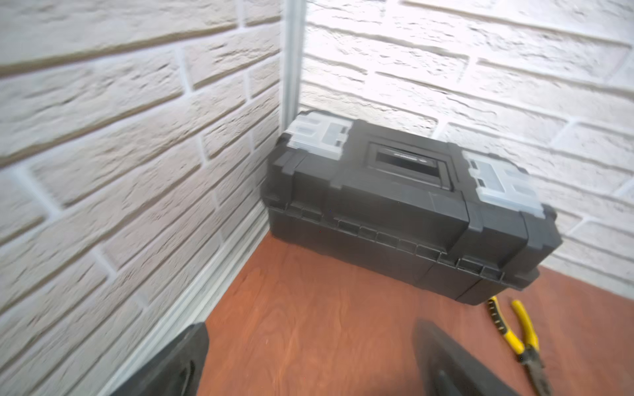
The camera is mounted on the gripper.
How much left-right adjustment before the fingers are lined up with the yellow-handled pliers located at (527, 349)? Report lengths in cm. right by 32.5
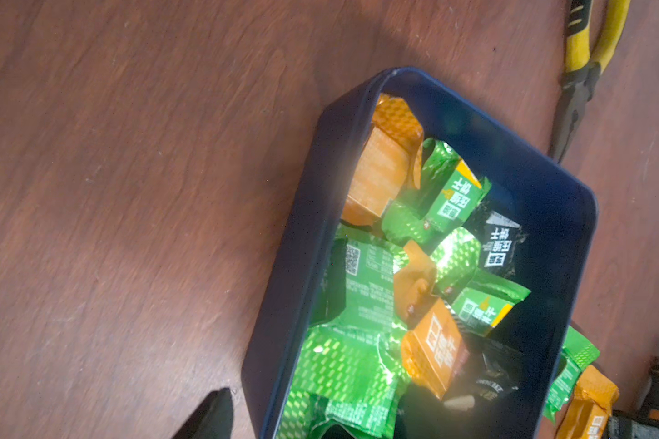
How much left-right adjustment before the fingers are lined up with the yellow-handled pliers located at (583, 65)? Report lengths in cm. right by 21.7
